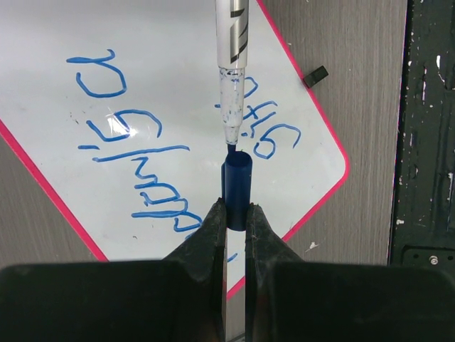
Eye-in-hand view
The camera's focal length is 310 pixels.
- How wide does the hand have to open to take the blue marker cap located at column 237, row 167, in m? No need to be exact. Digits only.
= 0.01
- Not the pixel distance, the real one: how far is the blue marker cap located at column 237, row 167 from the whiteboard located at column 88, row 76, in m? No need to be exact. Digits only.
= 0.19
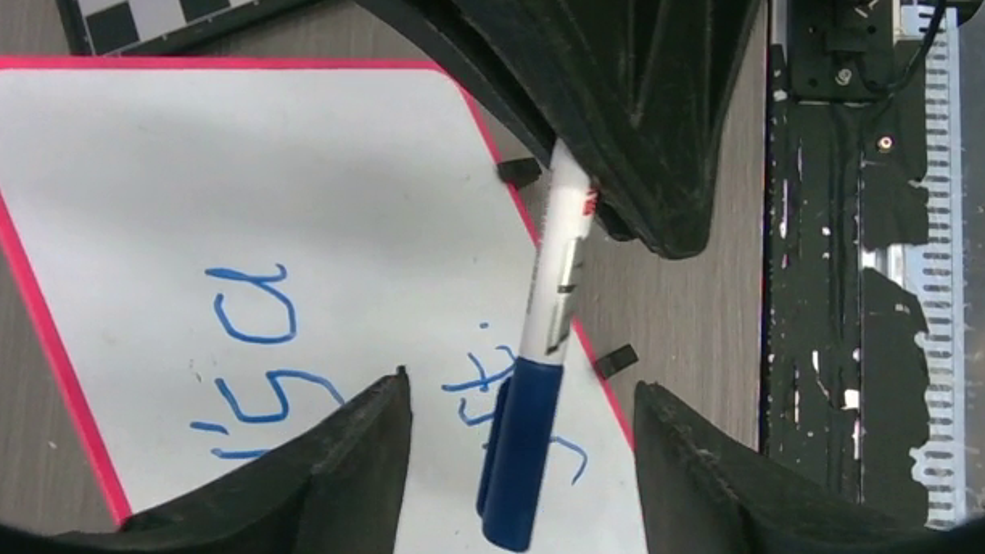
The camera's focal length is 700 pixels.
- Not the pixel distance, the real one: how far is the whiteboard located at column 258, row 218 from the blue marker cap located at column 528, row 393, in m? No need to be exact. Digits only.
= 0.24
